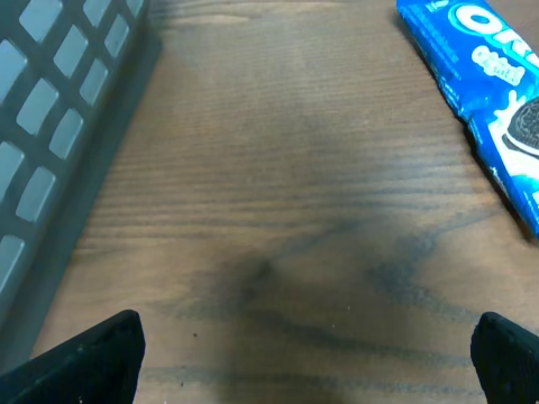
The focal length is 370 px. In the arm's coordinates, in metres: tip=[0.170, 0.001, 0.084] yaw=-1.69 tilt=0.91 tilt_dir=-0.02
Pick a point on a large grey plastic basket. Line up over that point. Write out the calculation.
Large grey plastic basket: at (48, 60)
Where the gripper would land: (325, 352)
Gap right in the picture ~ -0.121 m
Gap up in the picture ~ 0.122 m
Picture right, in the arm's axes = (cos(yaw), sin(yaw)) = (cos(-1.69), sin(-1.69)) = (-0.119, -0.993)
Picture up, in the arm's axes = (-sin(yaw), cos(yaw)) = (0.993, -0.119)
Move = gap right * picture right + gap up * picture up = -0.121 * (-0.119, -0.993) + 0.122 * (0.993, -0.119) = (0.136, 0.106) m
New position = tip + move = (0.170, 0.001) + (0.136, 0.106) = (0.306, 0.107) m
Distance to move = sqrt(0.136**2 + 0.106**2) = 0.172 m
Lined up before moving (within 0.02 m)? 0.172 >= 0.02, so no
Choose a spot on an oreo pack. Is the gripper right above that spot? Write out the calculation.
Oreo pack: at (505, 94)
Where the gripper would land: (325, 352)
Gap right in the picture ~ 0.102 m
Gap up in the picture ~ 0.127 m
Picture right, in the arm's axes = (cos(yaw), sin(yaw)) = (cos(-1.69), sin(-1.69)) = (-0.119, -0.993)
Picture up, in the arm's axes = (-sin(yaw), cos(yaw)) = (0.993, -0.119)
Move = gap right * picture right + gap up * picture up = 0.102 * (-0.119, -0.993) + 0.127 * (0.993, -0.119) = (0.114, -0.116) m
New position = tip + move = (0.170, 0.001) + (0.114, -0.116) = (0.284, -0.115) m
Distance to move = sqrt(0.114**2 + (-0.116)**2) = 0.163 m
Lined up (within 0.02 m)? 0.163 >= 0.02, so no
